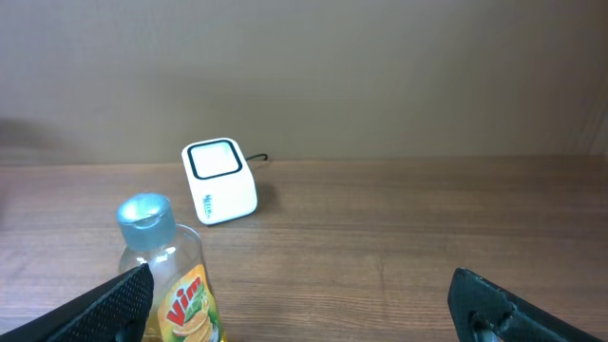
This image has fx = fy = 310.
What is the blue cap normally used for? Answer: Closing a container.
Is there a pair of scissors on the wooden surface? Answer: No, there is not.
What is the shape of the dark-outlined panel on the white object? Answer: The panel is roughly square with rounded corners.
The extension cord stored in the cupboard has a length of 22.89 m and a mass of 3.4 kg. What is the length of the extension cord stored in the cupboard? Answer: The extension cord has a length of 22.89 m.
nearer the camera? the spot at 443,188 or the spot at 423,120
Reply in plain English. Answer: Between the spot at 443,188 and the spot at 423,120, the one closer to the camera is the spot at 443,188.
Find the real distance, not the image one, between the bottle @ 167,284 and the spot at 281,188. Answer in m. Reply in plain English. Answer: The spot at 281,188 lies at a distance from the bottle @ 167,284 of about 0.344 m.
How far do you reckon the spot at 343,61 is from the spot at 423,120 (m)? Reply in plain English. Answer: The spot at 343,61 and the spot at 423,120 sit about 0.189 m from each other.
